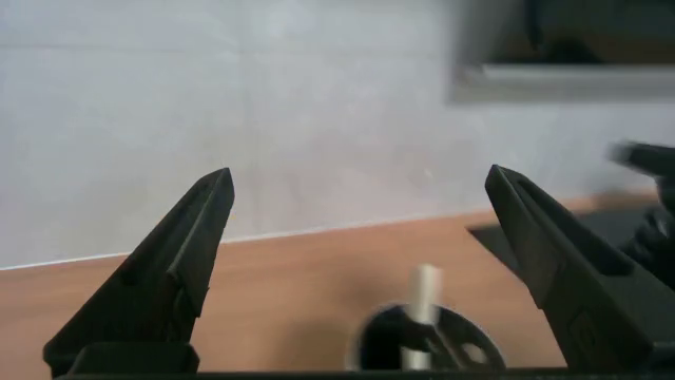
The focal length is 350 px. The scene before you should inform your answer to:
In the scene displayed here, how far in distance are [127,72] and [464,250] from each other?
759 mm

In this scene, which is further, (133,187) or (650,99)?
(650,99)

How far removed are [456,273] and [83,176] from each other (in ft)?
2.45

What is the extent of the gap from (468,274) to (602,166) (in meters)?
0.67

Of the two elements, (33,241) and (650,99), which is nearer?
(33,241)

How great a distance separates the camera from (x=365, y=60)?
650 mm

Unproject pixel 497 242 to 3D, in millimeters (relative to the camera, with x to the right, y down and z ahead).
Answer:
(395, 122, 828)

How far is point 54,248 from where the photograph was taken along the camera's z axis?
66.6cm

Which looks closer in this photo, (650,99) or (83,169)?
(83,169)

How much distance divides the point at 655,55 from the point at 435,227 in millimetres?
600

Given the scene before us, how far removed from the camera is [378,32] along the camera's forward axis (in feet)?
2.07

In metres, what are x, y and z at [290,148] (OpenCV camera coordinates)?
(-0.092, -0.090, 0.697)

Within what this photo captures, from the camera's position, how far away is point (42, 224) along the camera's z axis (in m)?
0.64

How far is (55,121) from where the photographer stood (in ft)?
1.82

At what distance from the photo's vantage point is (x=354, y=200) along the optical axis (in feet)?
2.66

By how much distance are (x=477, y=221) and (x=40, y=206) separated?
3.193 ft

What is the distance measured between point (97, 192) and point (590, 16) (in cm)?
100.0

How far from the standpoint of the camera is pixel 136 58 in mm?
542

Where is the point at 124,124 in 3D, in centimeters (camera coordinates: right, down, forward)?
(-36.6, -11.8, 58.6)

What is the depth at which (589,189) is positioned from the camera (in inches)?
41.95

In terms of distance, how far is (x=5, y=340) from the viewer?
1.599 feet
